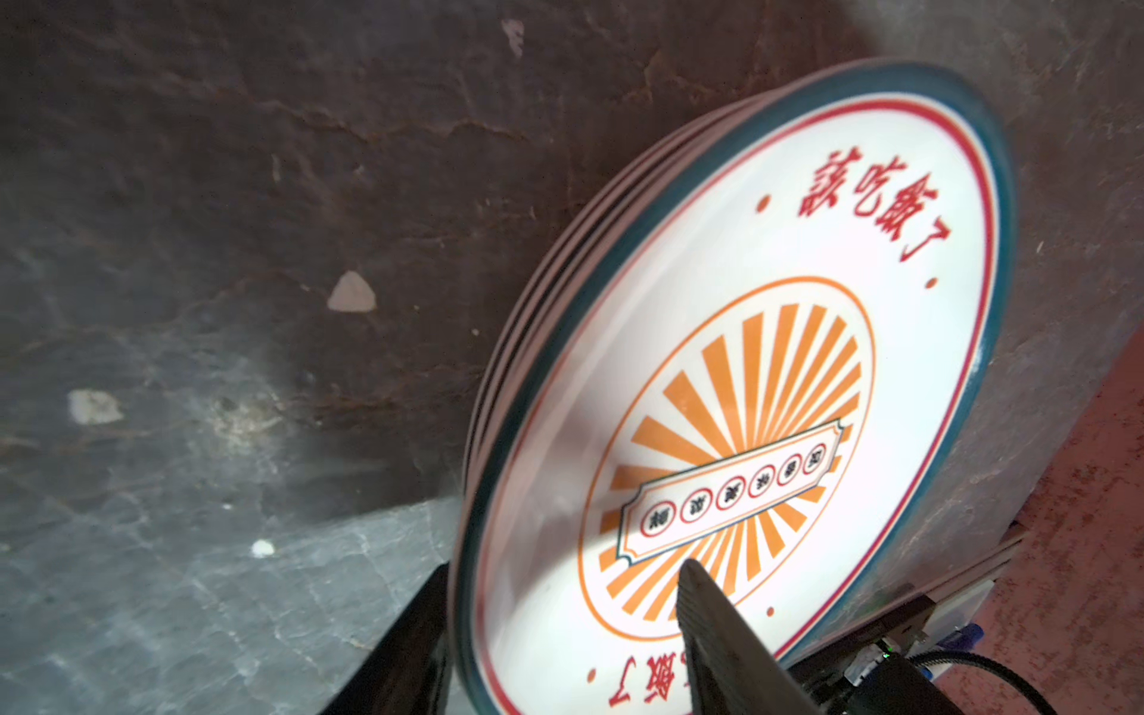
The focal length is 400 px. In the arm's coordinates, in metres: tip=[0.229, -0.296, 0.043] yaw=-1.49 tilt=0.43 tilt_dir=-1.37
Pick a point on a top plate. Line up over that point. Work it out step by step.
Top plate: at (736, 413)
Spot straight below the gripper: (563, 586)
Gap right in the image ~ 0.053 m
Gap up in the image ~ 0.028 m
Image right, in the arm's axes = (cos(yaw), sin(yaw)) = (cos(-1.49), sin(-1.49)) = (0.081, -0.997)
Image up, in the arm's axes = (-sin(yaw), cos(yaw)) = (0.997, 0.081)
Move = gap right * image right + gap up * image up = 0.053 * (0.081, -0.997) + 0.028 * (0.997, 0.081) = (0.032, -0.051) m
New position = tip + move = (0.229, -0.296) + (0.032, -0.051) = (0.261, -0.347) m
Distance to move = sqrt(0.032**2 + (-0.051)**2) = 0.060 m
Lined up to begin with (within 0.02 m)? 0.060 >= 0.02, so no
